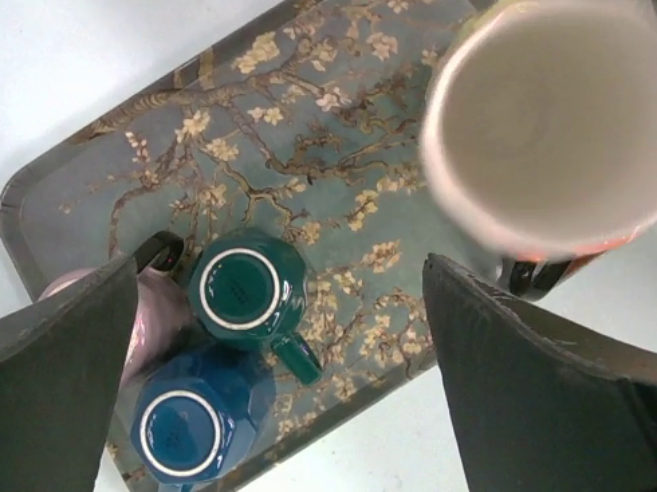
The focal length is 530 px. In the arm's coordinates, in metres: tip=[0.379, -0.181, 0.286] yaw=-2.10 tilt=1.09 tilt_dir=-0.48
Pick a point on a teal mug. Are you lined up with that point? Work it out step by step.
Teal mug: pixel (250, 275)
Spot straight below the gripper: (317, 297)
Error right in the image ≈ -0.035 m
Error up in the image ≈ 0.010 m
Image right, in the arm's axes = (cos(yaw), sin(yaw)) = (cos(-2.10), sin(-2.10)) = (-0.505, -0.863)
Image up, in the arm's axes = (-sin(yaw), cos(yaw)) = (0.863, -0.505)
Move = error right × image right + error up × image up = -0.035 × (-0.505, -0.863) + 0.010 × (0.863, -0.505) = (0.026, 0.025) m
Goal = tip + move = (0.379, -0.181) + (0.026, 0.025) = (0.405, -0.156) m
Distance to move = √(0.026² + 0.025²) = 0.036 m
Lined up (within 0.02 m)? 0.036 ≥ 0.02, so no
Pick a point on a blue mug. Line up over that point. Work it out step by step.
Blue mug: pixel (203, 409)
Spot straight below the gripper: (317, 297)
Error right in the image ≈ -0.062 m
Error up in the image ≈ -0.065 m
Image right, in the arm's axes = (cos(yaw), sin(yaw)) = (cos(-2.10), sin(-2.10)) = (-0.505, -0.863)
Image up, in the arm's axes = (-sin(yaw), cos(yaw)) = (0.863, -0.505)
Move = error right × image right + error up × image up = -0.062 × (-0.505, -0.863) + (-0.065) × (0.863, -0.505) = (-0.025, 0.086) m
Goal = tip + move = (0.379, -0.181) + (-0.025, 0.086) = (0.354, -0.095) m
Distance to move = √((-0.025)² + 0.086²) = 0.090 m
Lined up before moving (within 0.02 m)? 0.090 ≥ 0.02, so no
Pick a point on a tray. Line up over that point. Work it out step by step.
Tray: pixel (283, 133)
Spot straight below the gripper: (317, 297)
Error right in the image ≈ -0.025 m
Error up in the image ≈ 0.134 m
Image right, in the arm's axes = (cos(yaw), sin(yaw)) = (cos(-2.10), sin(-2.10)) = (-0.505, -0.863)
Image up, in the arm's axes = (-sin(yaw), cos(yaw)) = (0.863, -0.505)
Move = error right × image right + error up × image up = -0.025 × (-0.505, -0.863) + 0.134 × (0.863, -0.505) = (0.128, -0.046) m
Goal = tip + move = (0.379, -0.181) + (0.128, -0.046) = (0.507, -0.227) m
Distance to move = √(0.128² + (-0.046)²) = 0.136 m
Lined up before moving (within 0.02 m)? 0.136 ≥ 0.02, so no
